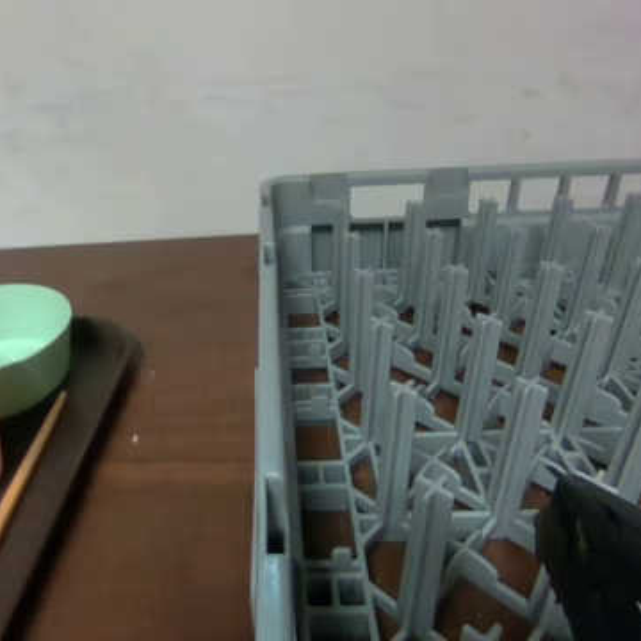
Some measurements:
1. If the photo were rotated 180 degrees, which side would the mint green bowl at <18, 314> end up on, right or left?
right
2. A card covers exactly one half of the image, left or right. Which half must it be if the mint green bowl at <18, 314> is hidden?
left
